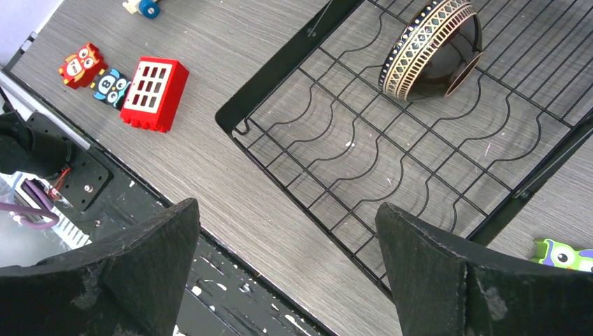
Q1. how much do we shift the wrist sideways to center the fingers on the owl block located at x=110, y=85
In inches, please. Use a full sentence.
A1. The side offset from the fingertips to the owl block located at x=110, y=85 works out to 10.7 inches to the left.

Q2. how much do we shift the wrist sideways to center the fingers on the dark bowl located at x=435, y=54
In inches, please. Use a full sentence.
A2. The side offset from the fingertips to the dark bowl located at x=435, y=54 works out to 5.1 inches to the right.

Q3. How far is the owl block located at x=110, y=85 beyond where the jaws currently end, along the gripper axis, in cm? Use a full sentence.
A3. The forward offset of the owl block located at x=110, y=85 from the gripper's fingertips along the approach axis is 31.1 centimetres.

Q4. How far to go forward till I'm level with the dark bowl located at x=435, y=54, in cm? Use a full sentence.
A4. The dark bowl located at x=435, y=54 lies ahead of the gripper tips, along the gripper axis, by 16.9 centimetres.

